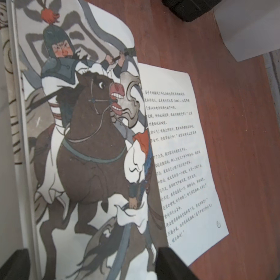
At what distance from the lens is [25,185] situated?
0.328 ft

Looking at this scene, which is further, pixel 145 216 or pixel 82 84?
pixel 145 216

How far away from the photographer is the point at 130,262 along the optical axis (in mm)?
143

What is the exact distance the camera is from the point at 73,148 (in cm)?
12.4

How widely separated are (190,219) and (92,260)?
0.18 meters

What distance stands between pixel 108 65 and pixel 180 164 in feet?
0.52

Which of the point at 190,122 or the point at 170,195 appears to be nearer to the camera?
the point at 170,195

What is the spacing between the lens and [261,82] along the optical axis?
616 mm

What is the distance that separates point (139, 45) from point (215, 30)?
26.1 centimetres

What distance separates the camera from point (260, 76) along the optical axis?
0.62 meters

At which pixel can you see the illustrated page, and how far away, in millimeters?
(85, 146), 131 millimeters

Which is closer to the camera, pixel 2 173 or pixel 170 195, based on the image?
pixel 2 173

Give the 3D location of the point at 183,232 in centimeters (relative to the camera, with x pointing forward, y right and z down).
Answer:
(25.8, 4.8, 10.2)

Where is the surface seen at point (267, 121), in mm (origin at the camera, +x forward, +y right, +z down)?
(589, 307, -45)

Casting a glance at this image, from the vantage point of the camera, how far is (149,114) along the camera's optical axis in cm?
24.2

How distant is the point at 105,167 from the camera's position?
0.464 ft

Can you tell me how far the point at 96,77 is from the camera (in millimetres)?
152

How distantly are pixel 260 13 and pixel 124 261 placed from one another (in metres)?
0.46
